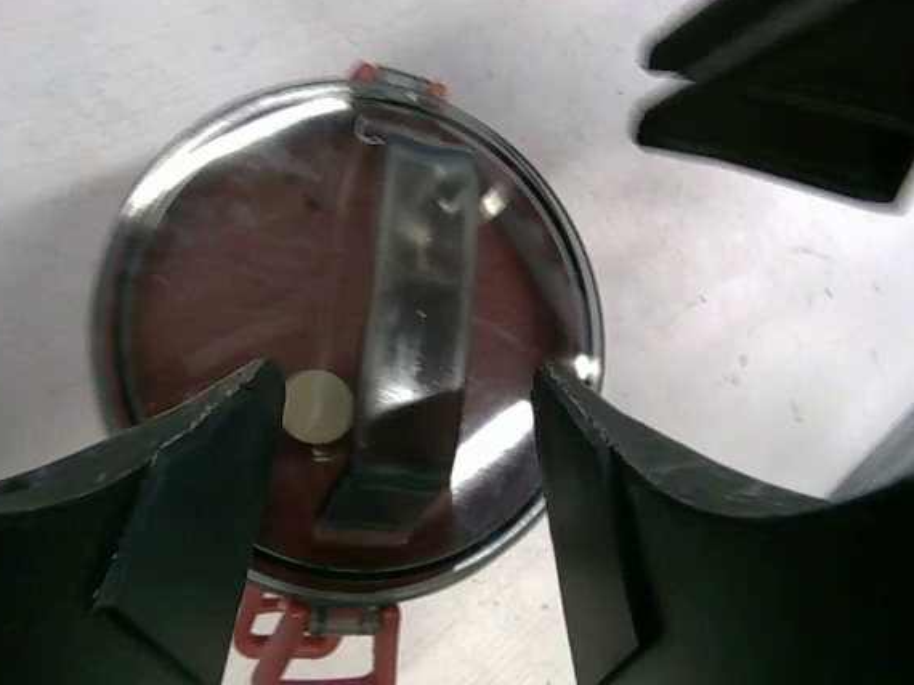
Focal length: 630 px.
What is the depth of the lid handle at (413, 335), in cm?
15.6
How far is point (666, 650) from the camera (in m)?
0.071
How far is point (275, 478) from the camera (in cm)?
16.1
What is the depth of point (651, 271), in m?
0.396
